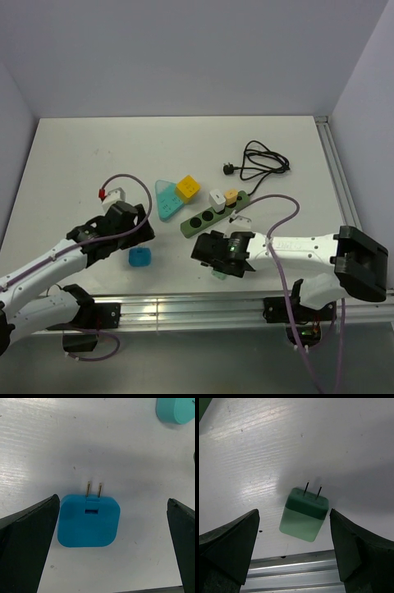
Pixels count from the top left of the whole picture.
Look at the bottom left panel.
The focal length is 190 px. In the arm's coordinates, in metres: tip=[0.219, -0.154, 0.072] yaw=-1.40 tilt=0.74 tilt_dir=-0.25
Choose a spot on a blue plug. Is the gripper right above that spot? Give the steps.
Blue plug: at (89, 521)
Where the gripper would land: (94, 483)
Offset right in the picture ≈ -0.010 m
Offset up in the picture ≈ -0.036 m
Picture right, in the arm's axes = (cos(yaw), sin(yaw)) = (cos(-1.40), sin(-1.40)) = (0.170, -0.985)
Picture up, in the arm's axes = (-sin(yaw), cos(yaw)) = (0.985, 0.170)
Move = offset right * picture right + offset up * picture up = -0.010 * (0.170, -0.985) + (-0.036) * (0.985, 0.170) = (-0.037, 0.004) m
New position = tip + move = (0.219, -0.154) + (-0.037, 0.004) = (0.182, -0.150) m
Length of the move = sqrt((-0.037)^2 + 0.004^2) = 0.037 m
Lined up (within 0.02 m)? 0.037 >= 0.02, so no
